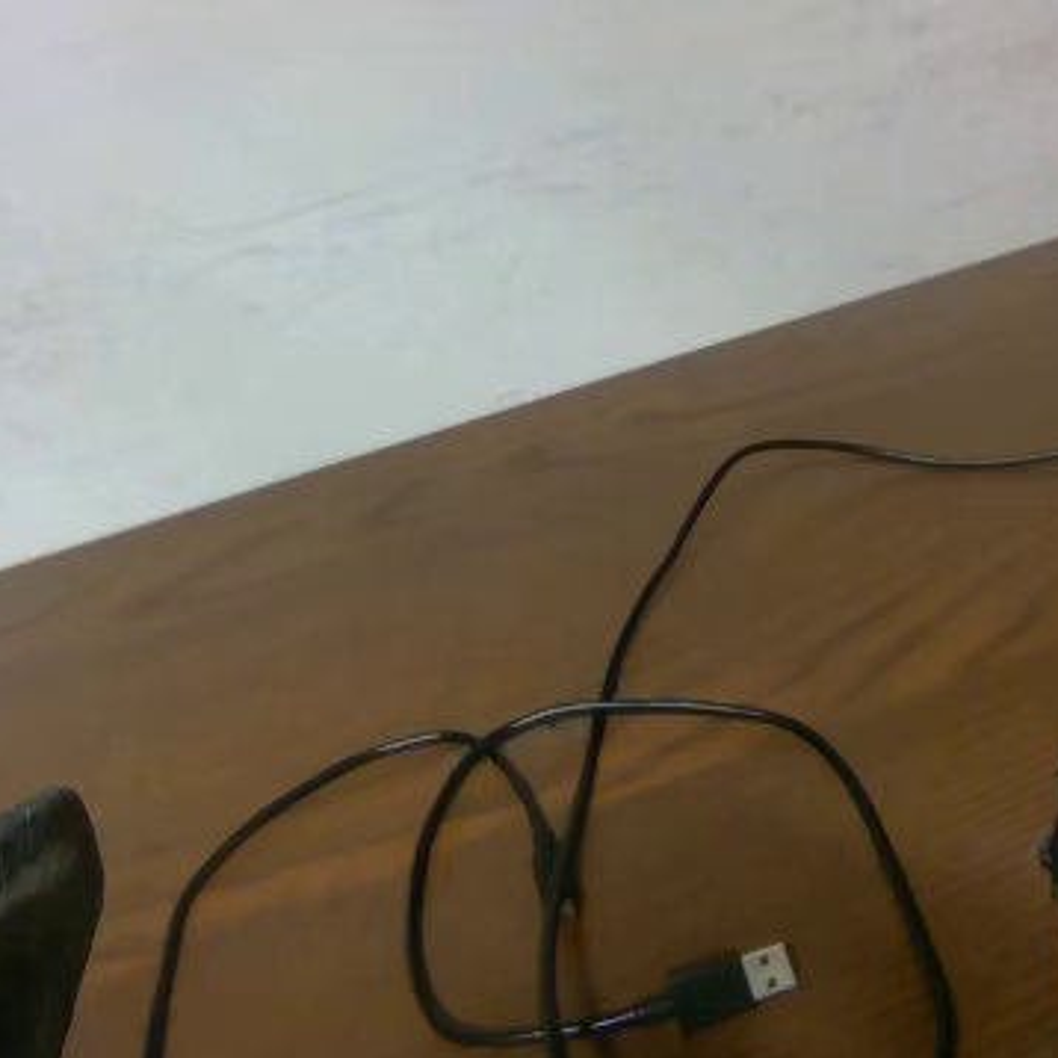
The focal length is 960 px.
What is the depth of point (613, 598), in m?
0.427
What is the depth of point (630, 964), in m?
0.274
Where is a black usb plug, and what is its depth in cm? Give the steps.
Location: (716, 988)
Edge pixels: (672, 1006), (790, 967)
Size in pixels = sqrt((790 - 672)^2 + (1006 - 967)^2) = 124 px
Physical size: about 3.3 cm
Depth = focal length * physical size / size in pixels = 960 * 3.3 / 124 = 25.5 cm
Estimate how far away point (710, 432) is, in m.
0.540
